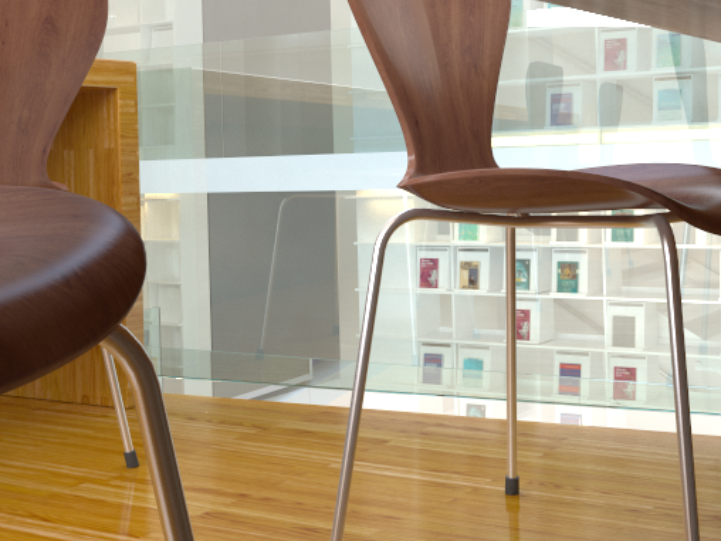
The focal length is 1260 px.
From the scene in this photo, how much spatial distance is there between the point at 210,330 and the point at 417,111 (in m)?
1.06

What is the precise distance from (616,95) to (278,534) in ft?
2.82

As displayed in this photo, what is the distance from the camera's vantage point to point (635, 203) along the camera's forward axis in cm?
114

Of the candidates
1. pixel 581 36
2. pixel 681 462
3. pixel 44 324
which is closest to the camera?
pixel 44 324

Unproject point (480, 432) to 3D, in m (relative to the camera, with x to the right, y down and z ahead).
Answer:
(0.18, 0.24, 1.95)

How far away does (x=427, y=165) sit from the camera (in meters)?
1.30

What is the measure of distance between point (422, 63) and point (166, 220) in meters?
1.06

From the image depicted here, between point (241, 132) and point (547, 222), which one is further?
point (241, 132)

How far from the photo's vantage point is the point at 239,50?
219 centimetres

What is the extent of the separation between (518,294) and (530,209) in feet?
2.69

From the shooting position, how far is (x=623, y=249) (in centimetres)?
190

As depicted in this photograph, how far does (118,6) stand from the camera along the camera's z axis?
230 cm

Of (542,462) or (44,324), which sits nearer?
(44,324)

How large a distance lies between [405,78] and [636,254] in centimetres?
74

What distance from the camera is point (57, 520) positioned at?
1.51 metres

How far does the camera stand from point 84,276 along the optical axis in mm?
492

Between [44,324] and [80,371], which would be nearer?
[44,324]

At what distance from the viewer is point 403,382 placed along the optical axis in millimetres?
2095

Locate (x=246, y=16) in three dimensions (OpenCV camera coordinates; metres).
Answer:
(-0.20, -0.45, 2.18)

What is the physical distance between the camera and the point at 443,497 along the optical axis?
5.18 ft

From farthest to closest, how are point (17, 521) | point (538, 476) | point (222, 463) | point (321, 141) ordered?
point (321, 141), point (222, 463), point (538, 476), point (17, 521)

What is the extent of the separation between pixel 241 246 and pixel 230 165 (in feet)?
0.47

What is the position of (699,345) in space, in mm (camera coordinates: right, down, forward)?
(494, 108, 1868)
